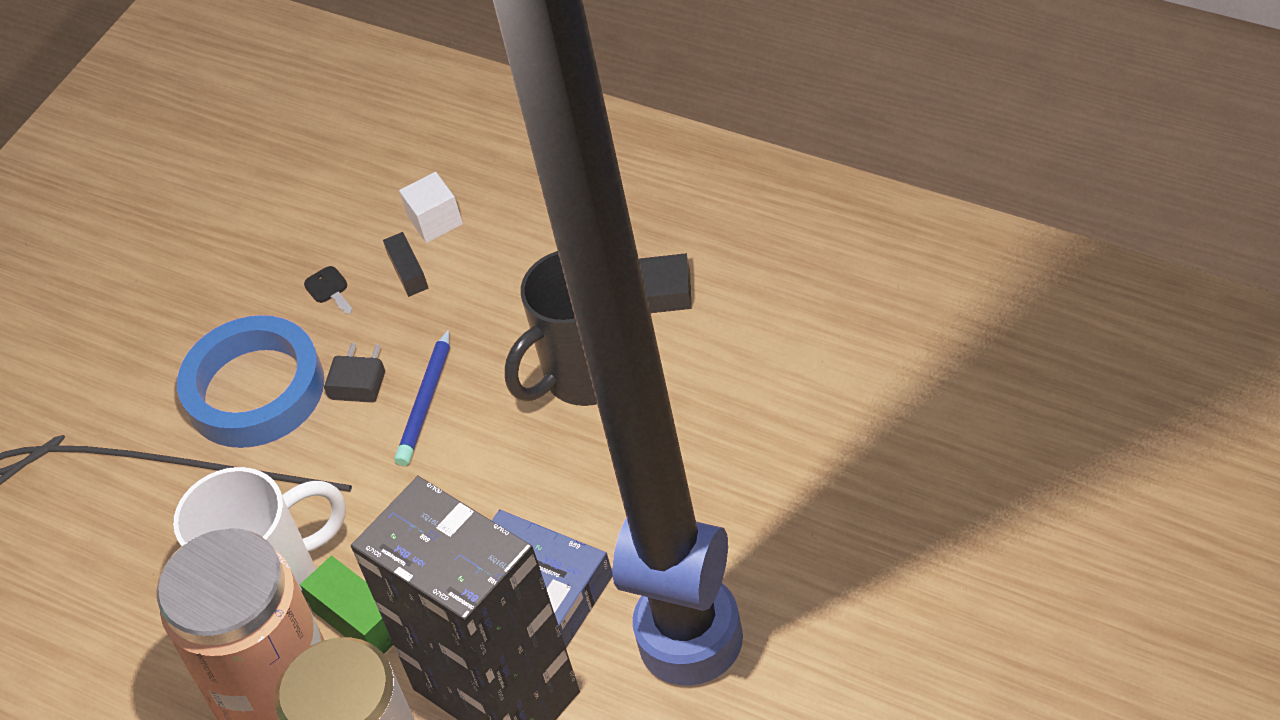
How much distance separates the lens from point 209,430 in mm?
1659

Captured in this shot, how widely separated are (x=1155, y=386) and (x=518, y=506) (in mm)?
447

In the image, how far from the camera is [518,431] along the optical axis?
1637 millimetres

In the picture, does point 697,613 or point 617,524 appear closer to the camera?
point 697,613

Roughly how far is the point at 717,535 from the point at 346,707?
24.8cm

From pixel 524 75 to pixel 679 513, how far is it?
370 mm

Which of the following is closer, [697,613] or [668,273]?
[697,613]

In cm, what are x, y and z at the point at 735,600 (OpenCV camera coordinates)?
(6.2, 15.5, 148.6)

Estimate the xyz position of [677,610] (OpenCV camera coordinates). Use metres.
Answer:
(0.023, 0.157, 1.440)

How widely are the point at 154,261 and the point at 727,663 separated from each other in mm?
600

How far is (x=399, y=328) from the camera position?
171.4cm

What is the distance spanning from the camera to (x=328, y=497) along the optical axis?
5.068 feet

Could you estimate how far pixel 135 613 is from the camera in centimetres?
158.8

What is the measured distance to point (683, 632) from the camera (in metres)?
1.460

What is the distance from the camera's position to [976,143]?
2648mm

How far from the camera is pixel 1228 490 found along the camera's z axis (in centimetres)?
152.0
